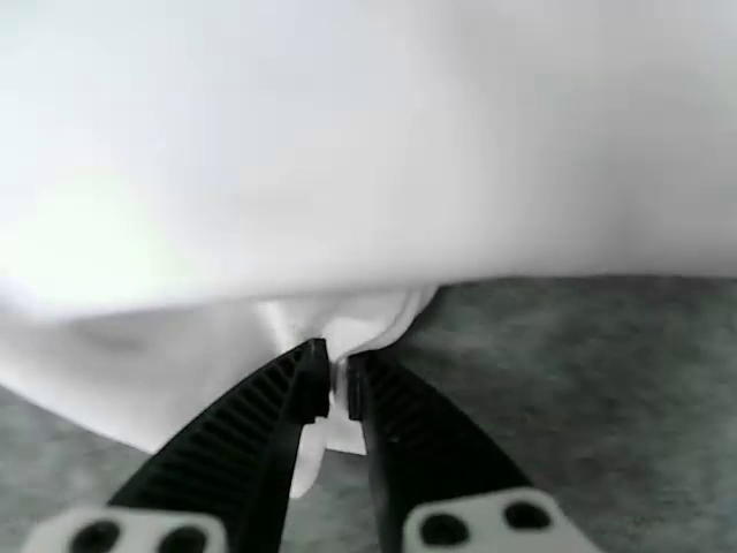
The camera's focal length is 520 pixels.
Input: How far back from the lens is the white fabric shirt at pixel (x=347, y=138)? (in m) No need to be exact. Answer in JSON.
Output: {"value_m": 0.14}
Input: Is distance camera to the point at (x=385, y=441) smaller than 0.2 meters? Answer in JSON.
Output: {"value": true}
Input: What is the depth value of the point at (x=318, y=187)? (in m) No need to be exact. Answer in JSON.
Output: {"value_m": 0.14}
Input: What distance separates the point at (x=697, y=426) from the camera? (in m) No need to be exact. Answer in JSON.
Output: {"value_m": 0.14}
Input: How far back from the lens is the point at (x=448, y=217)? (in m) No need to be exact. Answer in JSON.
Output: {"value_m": 0.14}
